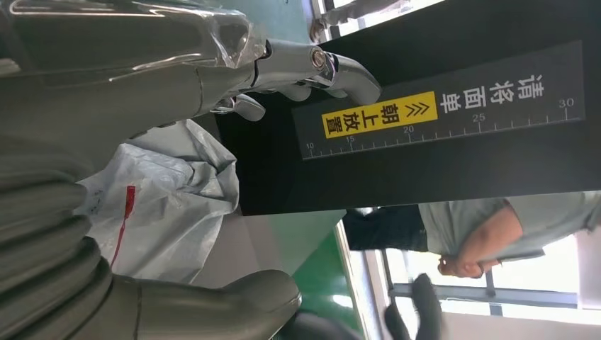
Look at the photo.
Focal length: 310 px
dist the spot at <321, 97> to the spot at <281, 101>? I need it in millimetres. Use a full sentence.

The direct distance between the spot at <321, 97> and the spot at <281, 101> works out to 41 millimetres.

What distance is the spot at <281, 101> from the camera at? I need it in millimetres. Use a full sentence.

The spot at <281, 101> appears at a camera distance of 292 millimetres.

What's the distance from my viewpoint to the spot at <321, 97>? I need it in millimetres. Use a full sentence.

The spot at <321, 97> is at a depth of 273 millimetres.

